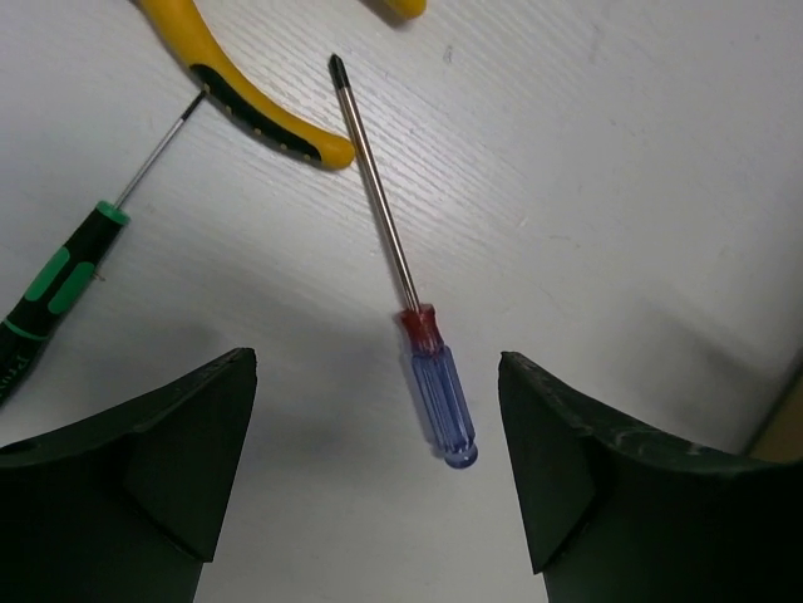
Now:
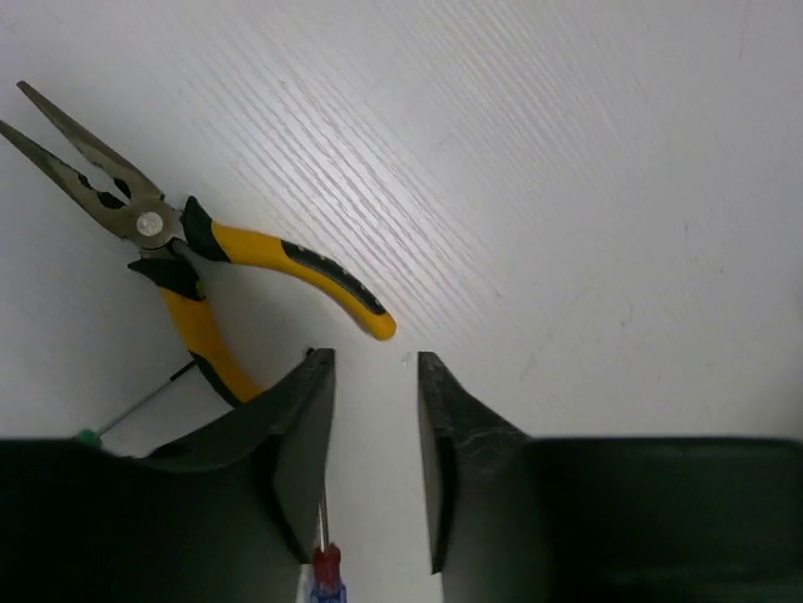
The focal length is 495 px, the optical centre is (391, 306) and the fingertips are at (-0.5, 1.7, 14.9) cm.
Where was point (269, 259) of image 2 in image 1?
out of view
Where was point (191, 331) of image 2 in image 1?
[186, 29]
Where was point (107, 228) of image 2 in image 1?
out of view
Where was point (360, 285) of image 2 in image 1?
out of view
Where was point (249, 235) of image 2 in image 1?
out of view
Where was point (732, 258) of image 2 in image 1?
out of view
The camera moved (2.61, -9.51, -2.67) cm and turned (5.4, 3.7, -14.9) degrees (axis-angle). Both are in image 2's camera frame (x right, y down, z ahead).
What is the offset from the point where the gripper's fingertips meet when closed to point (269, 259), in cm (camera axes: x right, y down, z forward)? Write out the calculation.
Match in image 1: out of view, so can't triangulate
Estimated depth ≈ 19.2 cm
Right of the camera = (x - centre x) * depth / focal length = (269 - 391) * 19.2 / 495 = -4.7 cm
Down from the camera = (y - centre y) * depth / focal length = (259 - 306) * 19.2 / 495 = -1.8 cm
From the fingertips = (right, down, depth) - fingertips = (-4.7, -1.8, 19.2) - (-0.5, 1.7, 14.9) = (-4.2, -3.5, 4.3) cm
Would the fingertips close on that exact spot? no
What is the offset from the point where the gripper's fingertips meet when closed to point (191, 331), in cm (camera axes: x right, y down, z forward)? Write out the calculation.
Match in image 1: (186, 29)
Lens distortion: small
Without the rotation = (186, 29) rotated by (-5.4, -3.7, 14.9) degrees = (231, 36)
Parallax in y = 36 - 331 = -295 px
Pixels from centre = 36 - 306 = -270 px
Depth = (focal length * move down - pixels from centre * move ahead) / parallax = (495 * (-9.51) - (-270) * (-2.67)) / (-295) = (-4707.45 - 720.9) / (-295) = -5428.35 / (-295) = 18.4 cm
Right of the camera = (x - centre x) * depth / focal length = (191 - 391) * 18.4 / 495 = -7.4 cm
Down from the camera = (y - centre y) * depth / focal length = (331 - 306) * 18.4 / 495 = 0.9 cm
From the fingertips = (right, down, depth) - fingertips = (-7.4, 0.9, 18.4) - (-0.5, 1.7, 14.9) = (-6.9, -0.8, 3.5) cm
Would the fingertips close on that exact spot? no
